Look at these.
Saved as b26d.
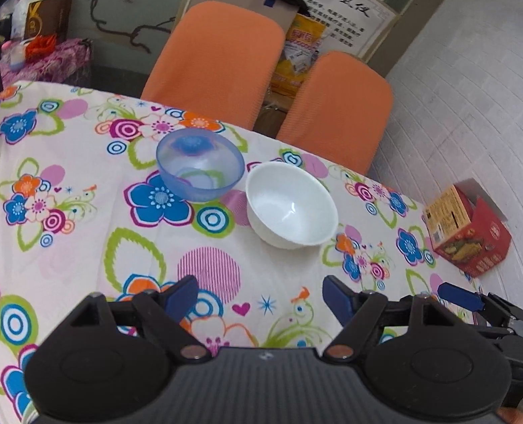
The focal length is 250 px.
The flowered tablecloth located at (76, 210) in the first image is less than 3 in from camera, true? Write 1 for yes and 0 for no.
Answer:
0
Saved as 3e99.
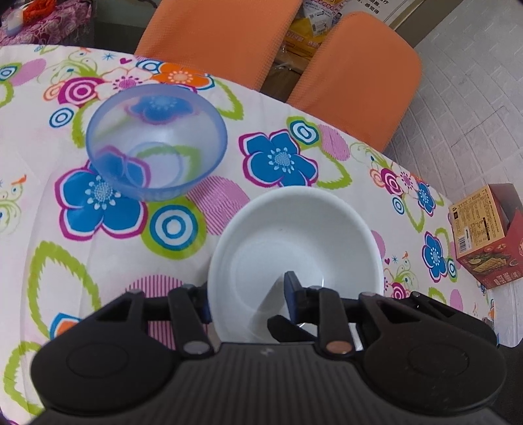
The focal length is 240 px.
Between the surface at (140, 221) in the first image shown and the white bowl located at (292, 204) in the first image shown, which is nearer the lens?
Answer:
surface at (140, 221) in the first image shown
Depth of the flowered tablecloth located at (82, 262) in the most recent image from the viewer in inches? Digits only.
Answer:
4.8
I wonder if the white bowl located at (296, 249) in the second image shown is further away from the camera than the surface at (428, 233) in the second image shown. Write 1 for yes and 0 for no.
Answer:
0
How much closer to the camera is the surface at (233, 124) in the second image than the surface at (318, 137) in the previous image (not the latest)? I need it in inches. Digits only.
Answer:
23.0
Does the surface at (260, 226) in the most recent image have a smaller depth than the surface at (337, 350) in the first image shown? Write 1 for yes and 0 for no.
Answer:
0
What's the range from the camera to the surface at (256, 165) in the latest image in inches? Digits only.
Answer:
8.7
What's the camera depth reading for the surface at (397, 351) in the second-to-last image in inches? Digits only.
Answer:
2.1
